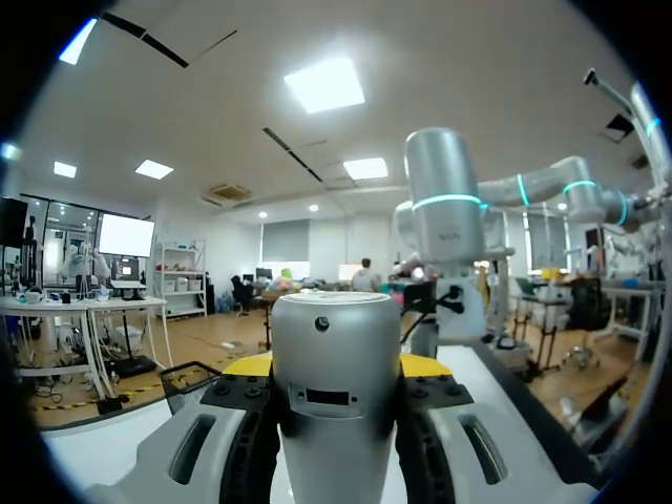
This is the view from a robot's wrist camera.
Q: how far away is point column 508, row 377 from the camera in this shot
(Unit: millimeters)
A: 340mm
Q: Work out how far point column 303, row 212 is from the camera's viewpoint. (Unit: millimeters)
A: 5247mm
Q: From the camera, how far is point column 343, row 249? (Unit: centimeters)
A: 547.1cm
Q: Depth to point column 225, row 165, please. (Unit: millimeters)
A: 2881mm
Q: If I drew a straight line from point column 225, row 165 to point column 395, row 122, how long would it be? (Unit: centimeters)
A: 252.0cm
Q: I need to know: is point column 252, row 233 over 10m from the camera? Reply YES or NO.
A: NO
